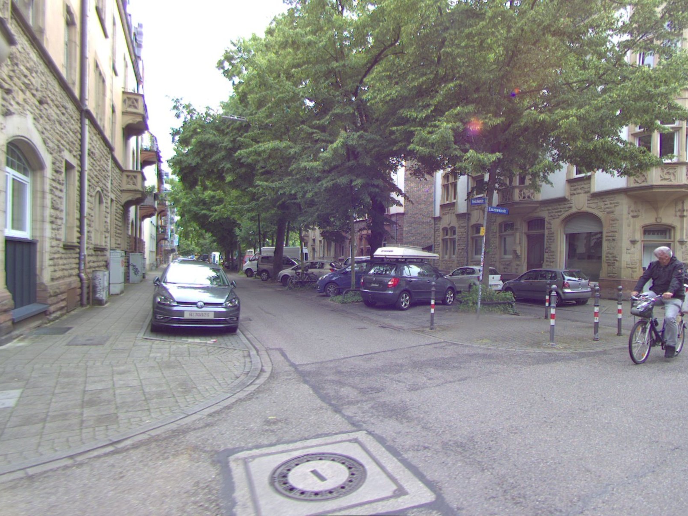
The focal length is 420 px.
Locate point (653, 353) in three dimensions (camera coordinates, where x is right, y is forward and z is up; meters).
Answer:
(4.98, 6.60, -1.48)

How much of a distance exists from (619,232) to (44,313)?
65.8 ft

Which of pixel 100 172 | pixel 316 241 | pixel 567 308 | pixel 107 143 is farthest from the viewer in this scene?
pixel 316 241

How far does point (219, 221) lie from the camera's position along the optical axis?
49533 millimetres

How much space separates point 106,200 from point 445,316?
13779mm

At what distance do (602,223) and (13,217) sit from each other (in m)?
20.4

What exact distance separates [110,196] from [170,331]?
12.8 m

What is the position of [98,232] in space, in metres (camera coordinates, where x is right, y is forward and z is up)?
(-8.76, 15.51, 0.87)

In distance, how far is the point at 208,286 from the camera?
8731mm

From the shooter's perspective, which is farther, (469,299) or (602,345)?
(469,299)

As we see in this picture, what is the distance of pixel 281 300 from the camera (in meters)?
14.9

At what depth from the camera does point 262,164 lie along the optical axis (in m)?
26.7

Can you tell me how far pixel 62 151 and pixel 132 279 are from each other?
1340 cm

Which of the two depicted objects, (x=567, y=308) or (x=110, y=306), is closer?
(x=110, y=306)

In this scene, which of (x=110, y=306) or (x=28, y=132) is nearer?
(x=28, y=132)

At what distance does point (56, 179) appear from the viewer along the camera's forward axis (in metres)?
10.4

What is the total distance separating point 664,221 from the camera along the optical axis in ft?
56.0

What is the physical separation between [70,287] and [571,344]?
39.7 feet

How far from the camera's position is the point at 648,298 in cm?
634

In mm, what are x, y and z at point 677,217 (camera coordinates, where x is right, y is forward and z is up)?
(13669, 16874, 1579)

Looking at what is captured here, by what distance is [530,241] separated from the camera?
2296 cm

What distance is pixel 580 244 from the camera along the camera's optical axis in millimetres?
22253

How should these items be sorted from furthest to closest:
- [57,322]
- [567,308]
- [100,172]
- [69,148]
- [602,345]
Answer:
[100,172], [567,308], [69,148], [57,322], [602,345]
